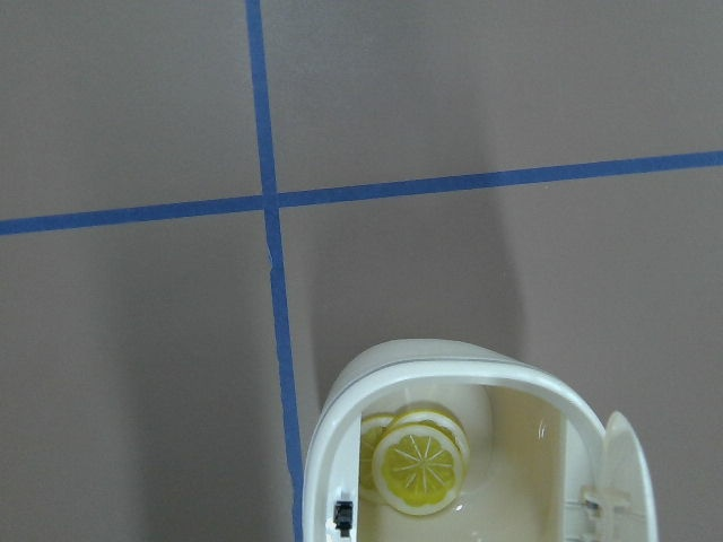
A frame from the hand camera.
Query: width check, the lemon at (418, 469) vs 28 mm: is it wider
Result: yes
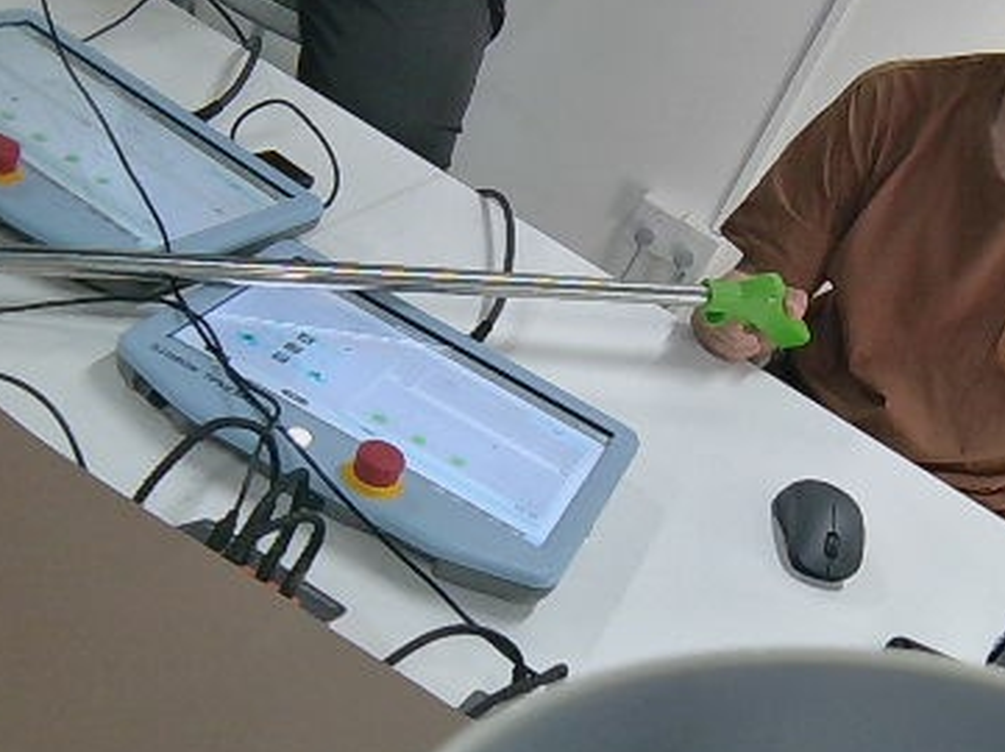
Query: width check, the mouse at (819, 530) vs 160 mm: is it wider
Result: no
